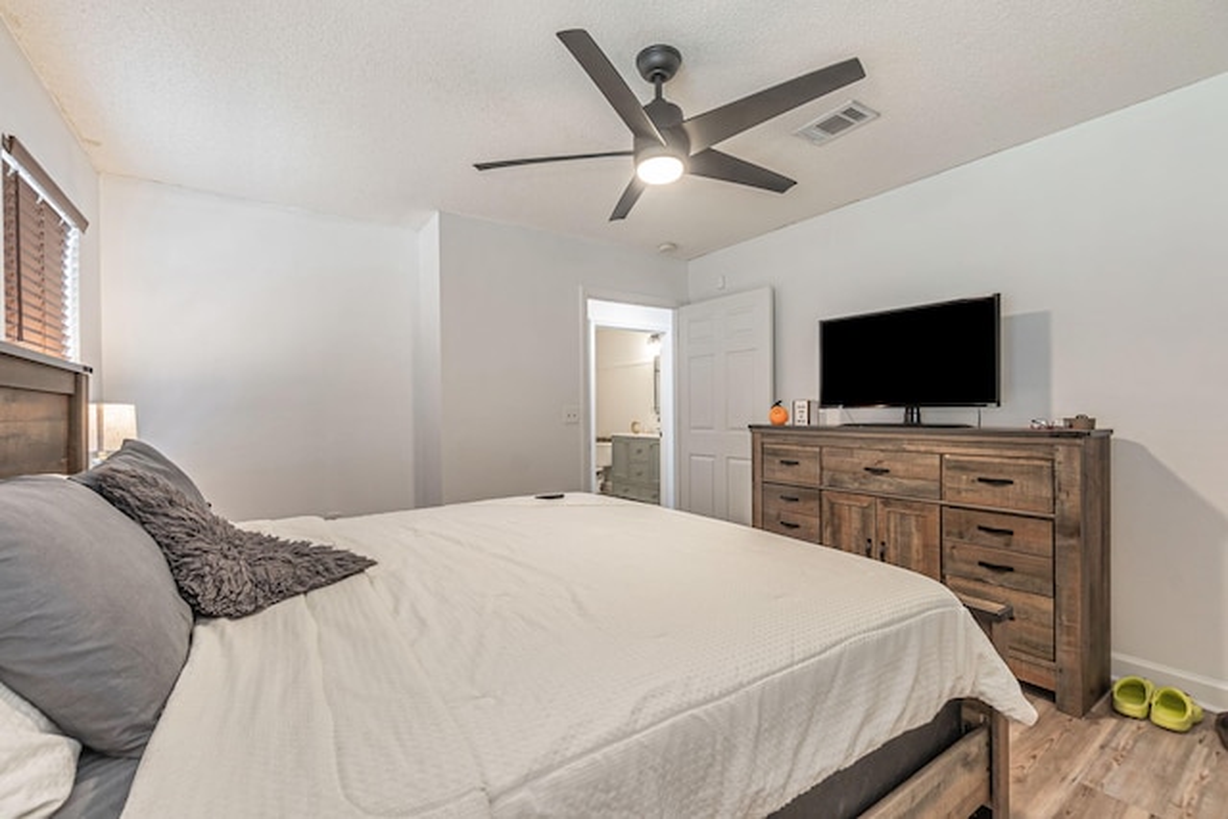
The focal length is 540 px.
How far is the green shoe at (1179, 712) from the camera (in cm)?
198.6
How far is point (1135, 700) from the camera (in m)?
2.10
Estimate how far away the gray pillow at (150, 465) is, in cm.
150.4
